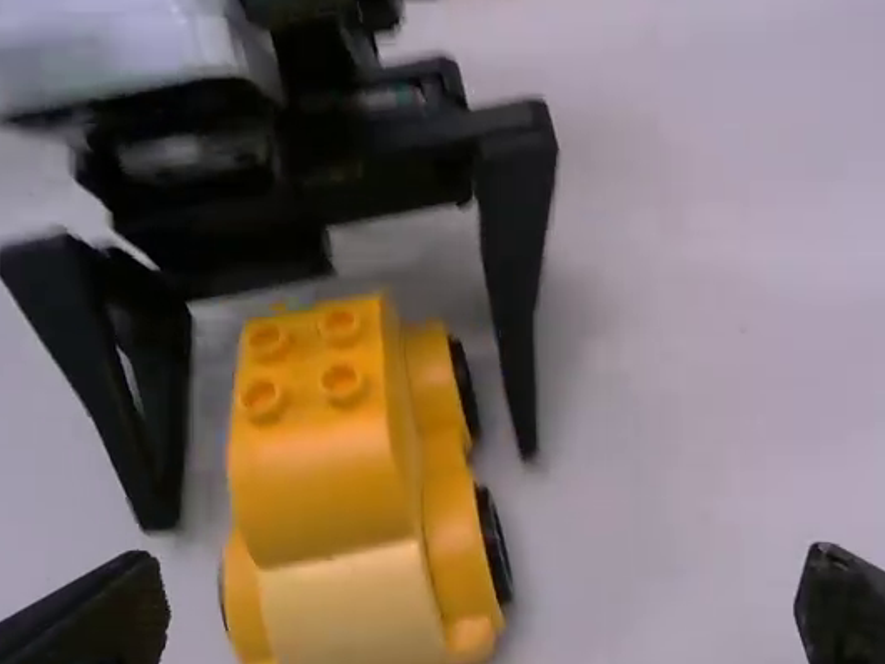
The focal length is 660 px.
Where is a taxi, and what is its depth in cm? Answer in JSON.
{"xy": [341, 456], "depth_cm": 12.4}
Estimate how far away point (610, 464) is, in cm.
17.3
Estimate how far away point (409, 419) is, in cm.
14.7
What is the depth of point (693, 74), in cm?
29.9
